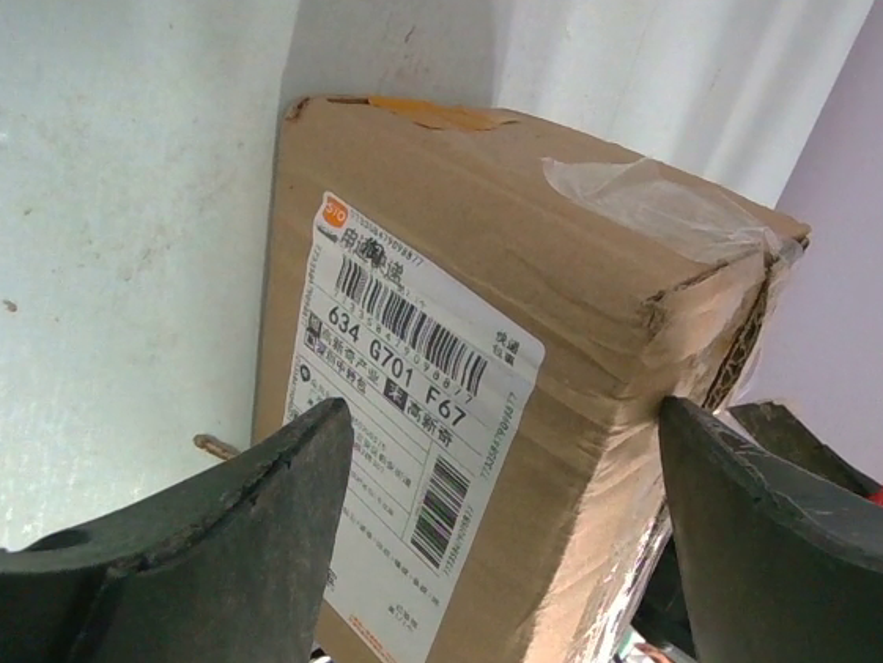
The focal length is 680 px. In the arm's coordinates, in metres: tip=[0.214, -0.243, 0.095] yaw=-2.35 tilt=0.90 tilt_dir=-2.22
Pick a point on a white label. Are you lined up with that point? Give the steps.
White label: pixel (410, 351)
Spot straight below the gripper: (490, 402)
Offset right in the image ≈ -0.001 m
Offset up in the image ≈ 0.001 m
Image right, in the arm's axes = (cos(yaw), sin(yaw)) = (cos(-2.35), sin(-2.35)) = (-0.703, -0.711)
Image up, in the arm's axes = (-sin(yaw), cos(yaw)) = (0.711, -0.703)
Move = offset right · image right + offset up · image up = -0.001 · (-0.703, -0.711) + 0.001 · (0.711, -0.703) = (0.001, 0.000) m
New position = tip + move = (0.214, -0.243) + (0.001, 0.000) = (0.215, -0.243) m
Length of the move = √(0.001² + 0.000²) = 0.001 m
Lined up (within 0.02 m)? 0.001 < 0.02, so yes
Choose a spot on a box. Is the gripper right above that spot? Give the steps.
Box: pixel (521, 281)
Spot straight below the gripper: (490, 402)
Offset right in the image ≈ 0.010 m
Offset up in the image ≈ 0.028 m
Image right, in the arm's axes = (cos(yaw), sin(yaw)) = (cos(-2.35), sin(-2.35)) = (-0.703, -0.711)
Image up, in the arm's axes = (-sin(yaw), cos(yaw)) = (0.711, -0.703)
Move = offset right · image right + offset up · image up = 0.010 · (-0.703, -0.711) + 0.028 · (0.711, -0.703) = (0.013, -0.027) m
New position = tip + move = (0.214, -0.243) + (0.013, -0.027) = (0.227, -0.270) m
Length of the move = √(0.013² + (-0.027)²) = 0.030 m
Lined up (within 0.02 m)? 0.030 ≥ 0.02, so no
